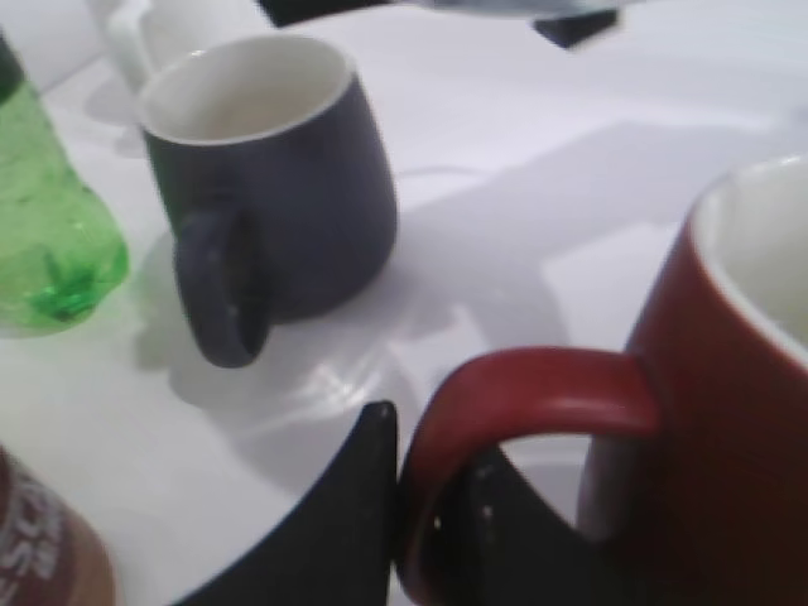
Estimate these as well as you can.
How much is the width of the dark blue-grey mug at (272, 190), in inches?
approx. 3.2 inches
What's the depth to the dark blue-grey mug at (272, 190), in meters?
approx. 0.199 meters
